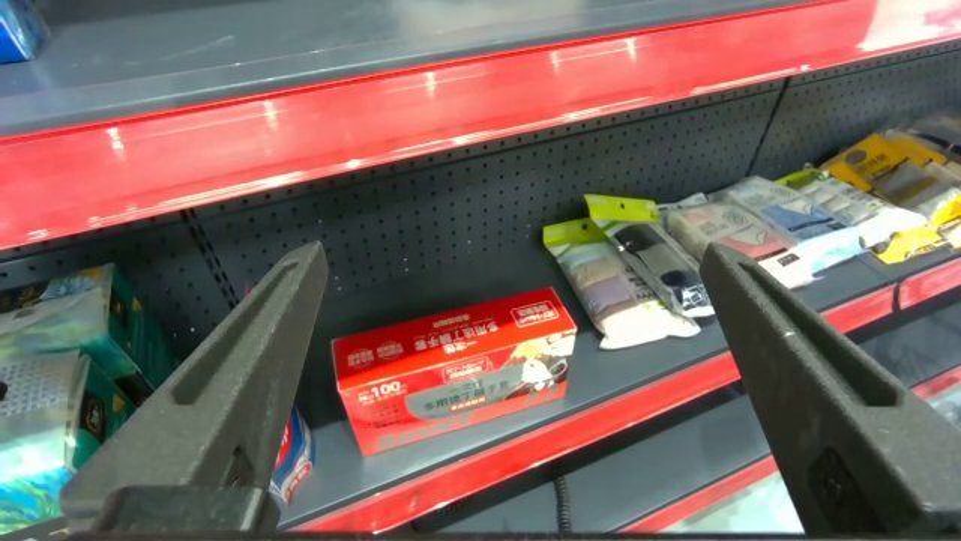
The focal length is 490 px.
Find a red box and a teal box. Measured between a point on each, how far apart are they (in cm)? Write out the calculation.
Red box: at (445, 370), depth ≈ 47.2 cm
Teal box: at (75, 313), depth ≈ 43.4 cm
Offset across the image ≈ 33.6 cm
Depth offset = 47.2 − 43.4 = 3.8 cm
Distance = √(offset across the image² + depth offset²) = √(33.6² + 3.8²) = 33.8 cm
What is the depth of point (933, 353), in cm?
109.0
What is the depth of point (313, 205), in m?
0.616
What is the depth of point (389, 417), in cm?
49.3
